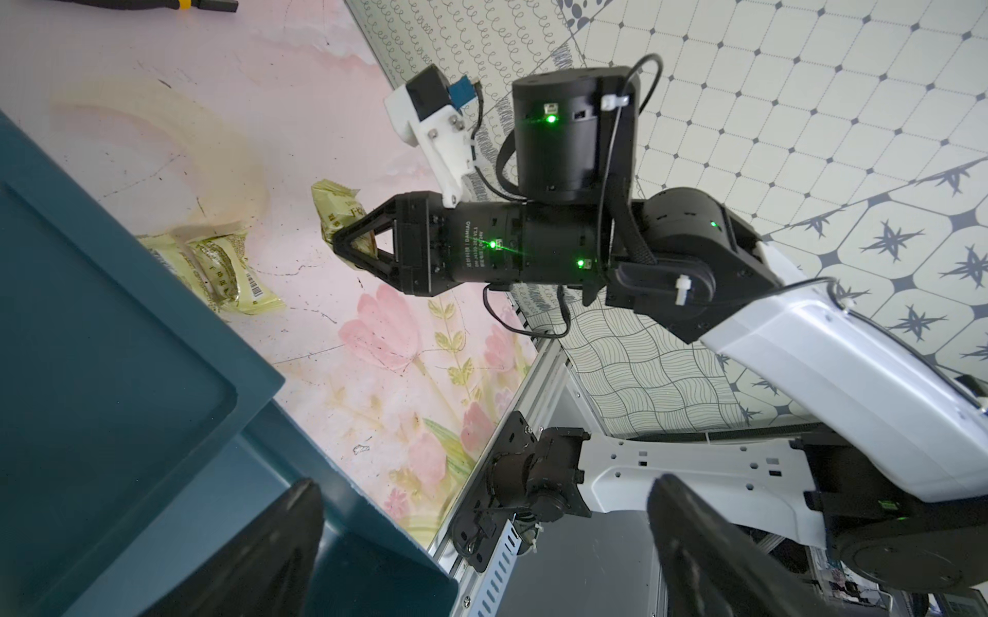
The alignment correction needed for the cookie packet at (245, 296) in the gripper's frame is 0.212 m to the left and 0.047 m down.
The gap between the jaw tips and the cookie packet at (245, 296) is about 0.302 m.
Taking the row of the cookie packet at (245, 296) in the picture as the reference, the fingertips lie below it.
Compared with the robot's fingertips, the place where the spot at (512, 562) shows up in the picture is lower.
